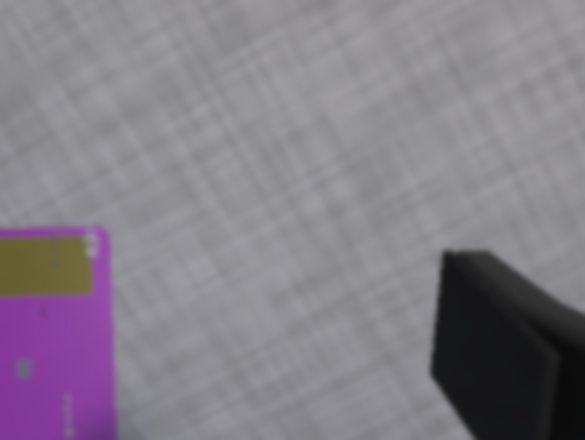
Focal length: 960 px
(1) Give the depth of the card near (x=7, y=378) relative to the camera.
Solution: 22.9 centimetres
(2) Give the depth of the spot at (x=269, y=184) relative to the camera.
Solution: 22.3 centimetres
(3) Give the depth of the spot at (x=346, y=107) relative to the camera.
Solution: 21.9 centimetres
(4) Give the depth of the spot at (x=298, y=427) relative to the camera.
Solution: 24.8 centimetres
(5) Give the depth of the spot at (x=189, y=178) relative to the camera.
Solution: 21.9 centimetres
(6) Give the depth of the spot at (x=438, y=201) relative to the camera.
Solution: 23.1 centimetres
